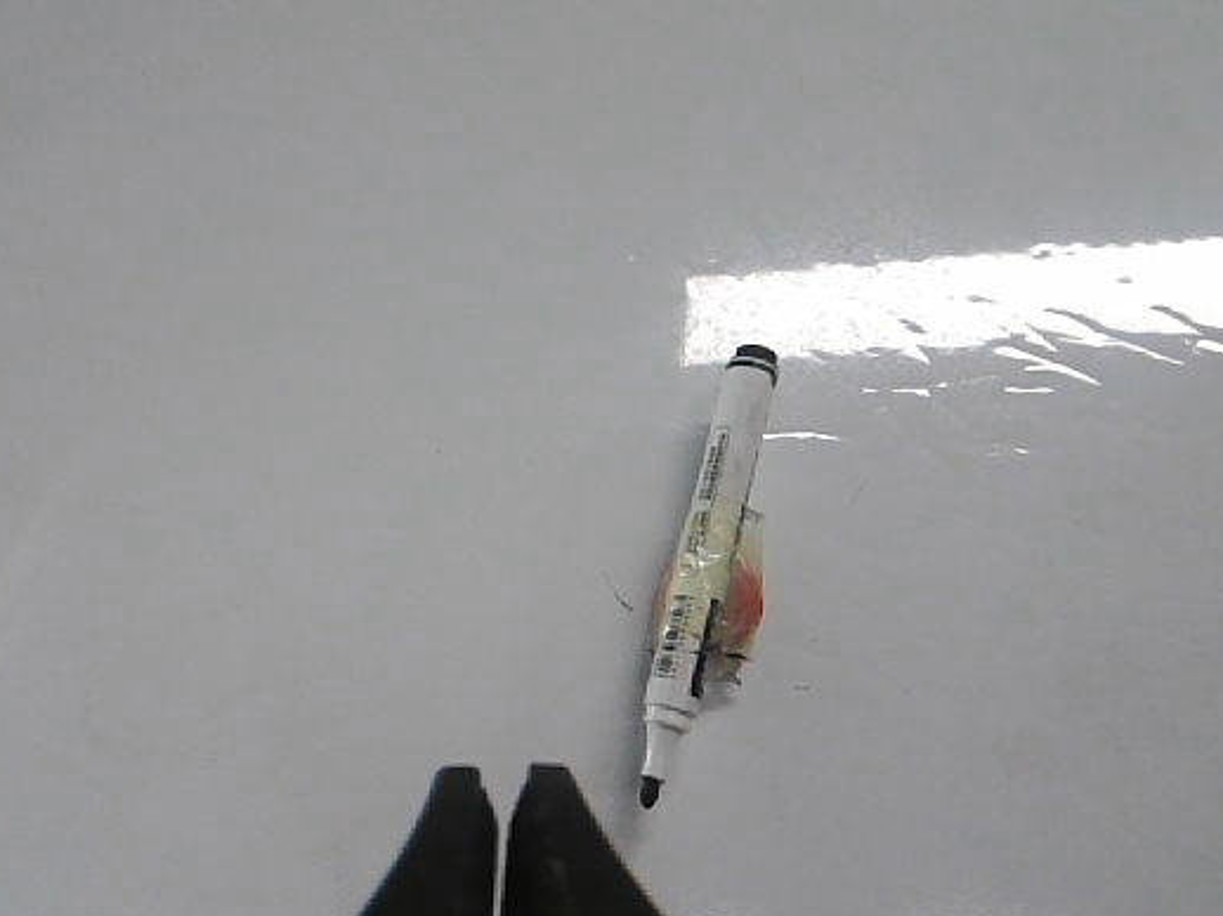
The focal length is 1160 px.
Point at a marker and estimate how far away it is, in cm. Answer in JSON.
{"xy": [718, 508], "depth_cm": 34.8}
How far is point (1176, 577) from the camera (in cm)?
33.9
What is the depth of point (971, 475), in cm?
35.5
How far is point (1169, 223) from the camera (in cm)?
38.6
